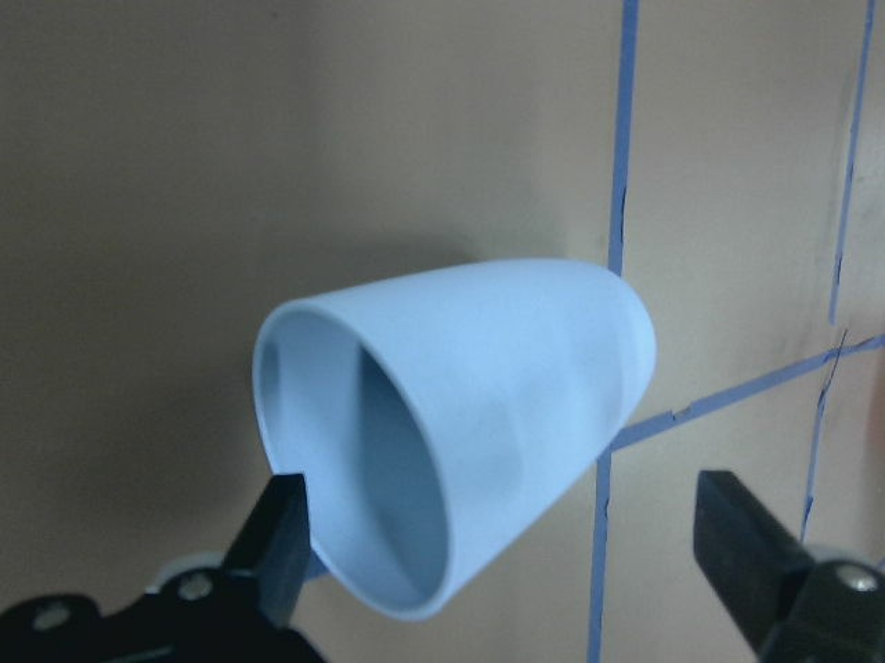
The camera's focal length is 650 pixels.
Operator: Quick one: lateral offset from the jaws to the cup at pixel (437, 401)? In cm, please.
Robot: Left 1.4 centimeters.
